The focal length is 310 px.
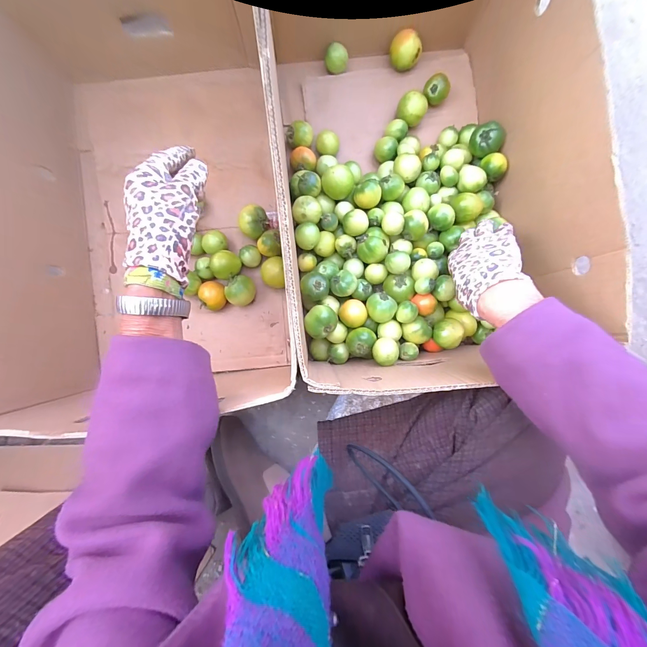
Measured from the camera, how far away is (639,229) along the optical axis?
550 mm

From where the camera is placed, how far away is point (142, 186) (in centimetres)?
26.3

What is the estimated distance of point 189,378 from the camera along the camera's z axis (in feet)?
0.860

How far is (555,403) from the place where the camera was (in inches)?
10.23

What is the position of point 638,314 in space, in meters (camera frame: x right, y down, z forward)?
(0.568, -0.017, 0.555)

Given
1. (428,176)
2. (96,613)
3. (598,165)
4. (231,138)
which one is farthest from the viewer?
(231,138)

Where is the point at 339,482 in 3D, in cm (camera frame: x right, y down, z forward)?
(2.0, 19.9, 38.3)

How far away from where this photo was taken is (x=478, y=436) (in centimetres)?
35.1

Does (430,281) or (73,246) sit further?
(73,246)

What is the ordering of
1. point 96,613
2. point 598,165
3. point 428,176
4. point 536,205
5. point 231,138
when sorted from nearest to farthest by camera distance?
point 96,613, point 598,165, point 536,205, point 428,176, point 231,138

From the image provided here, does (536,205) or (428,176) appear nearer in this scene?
(536,205)

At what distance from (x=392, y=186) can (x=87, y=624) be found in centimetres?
52.7

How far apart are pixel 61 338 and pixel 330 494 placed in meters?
0.444

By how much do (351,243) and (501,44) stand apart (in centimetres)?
37.2

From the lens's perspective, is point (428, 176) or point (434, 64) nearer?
point (428, 176)

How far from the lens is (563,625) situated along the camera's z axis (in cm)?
12.6

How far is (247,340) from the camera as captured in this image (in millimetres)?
511

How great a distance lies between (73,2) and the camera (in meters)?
0.453

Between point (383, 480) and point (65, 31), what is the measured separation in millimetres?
778

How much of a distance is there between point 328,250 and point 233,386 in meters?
0.239

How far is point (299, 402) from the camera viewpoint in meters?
0.517

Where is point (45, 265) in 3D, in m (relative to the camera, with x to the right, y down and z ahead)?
(-0.396, -0.083, 0.438)

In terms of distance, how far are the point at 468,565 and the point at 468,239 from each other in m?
0.341
